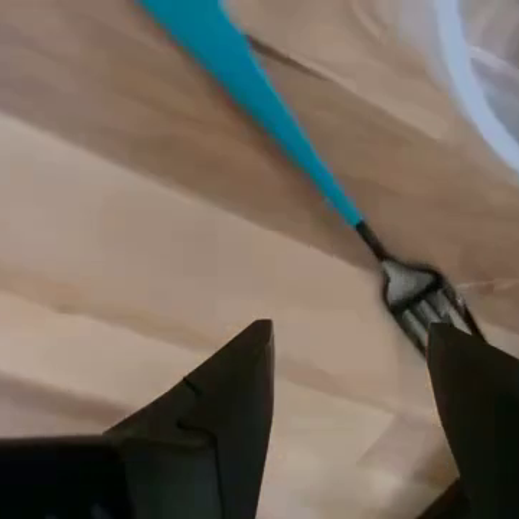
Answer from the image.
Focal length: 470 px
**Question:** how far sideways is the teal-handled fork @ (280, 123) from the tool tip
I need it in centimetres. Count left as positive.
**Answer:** 2.1

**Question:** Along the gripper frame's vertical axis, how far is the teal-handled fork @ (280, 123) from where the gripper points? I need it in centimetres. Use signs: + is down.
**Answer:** -4.6

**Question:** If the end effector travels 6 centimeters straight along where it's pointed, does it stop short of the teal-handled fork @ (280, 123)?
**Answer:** no

